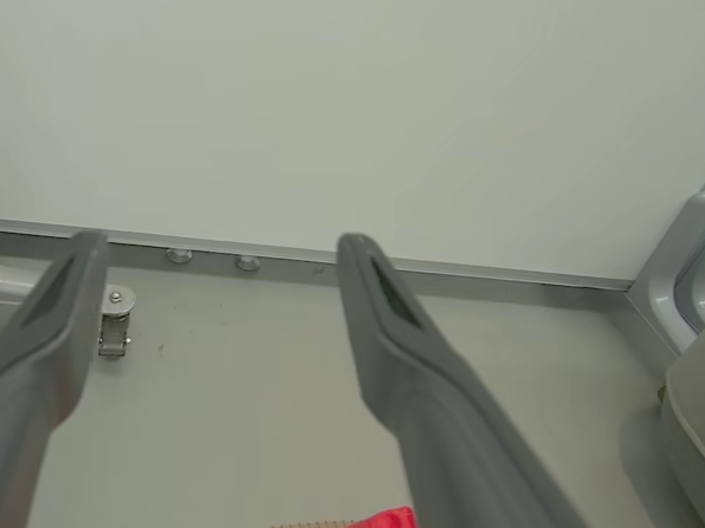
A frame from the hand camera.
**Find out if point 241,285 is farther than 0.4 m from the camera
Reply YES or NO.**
YES

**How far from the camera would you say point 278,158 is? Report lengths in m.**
In camera coordinates, point 278,158 has a depth of 0.694 m.

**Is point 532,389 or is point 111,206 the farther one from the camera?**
Of point 532,389 and point 111,206, the camera is farther from point 532,389.

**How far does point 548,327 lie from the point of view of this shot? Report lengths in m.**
The estimated depth of point 548,327 from the camera is 0.935 m.

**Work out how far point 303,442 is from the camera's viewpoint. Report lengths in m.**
The depth of point 303,442 is 0.656 m.

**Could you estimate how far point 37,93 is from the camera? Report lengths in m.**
Seen from the camera, point 37,93 lies at a depth of 0.572 m.

